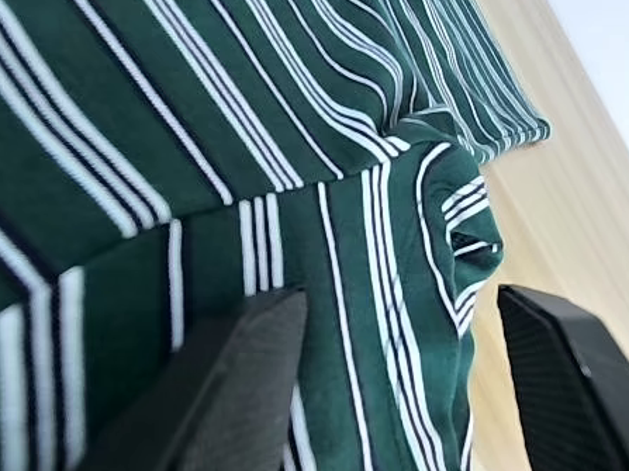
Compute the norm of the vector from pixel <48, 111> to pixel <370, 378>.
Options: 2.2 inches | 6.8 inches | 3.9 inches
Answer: 3.9 inches
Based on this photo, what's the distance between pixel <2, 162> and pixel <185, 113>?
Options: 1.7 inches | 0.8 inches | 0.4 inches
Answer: 1.7 inches
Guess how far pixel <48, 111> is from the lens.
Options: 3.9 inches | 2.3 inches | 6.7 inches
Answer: 3.9 inches
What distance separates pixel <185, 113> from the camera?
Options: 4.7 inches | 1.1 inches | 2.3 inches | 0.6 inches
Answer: 4.7 inches
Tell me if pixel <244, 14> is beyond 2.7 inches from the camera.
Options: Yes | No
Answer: Yes
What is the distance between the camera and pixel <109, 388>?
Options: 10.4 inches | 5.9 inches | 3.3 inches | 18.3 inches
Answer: 3.3 inches
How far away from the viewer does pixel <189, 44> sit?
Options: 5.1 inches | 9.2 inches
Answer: 5.1 inches
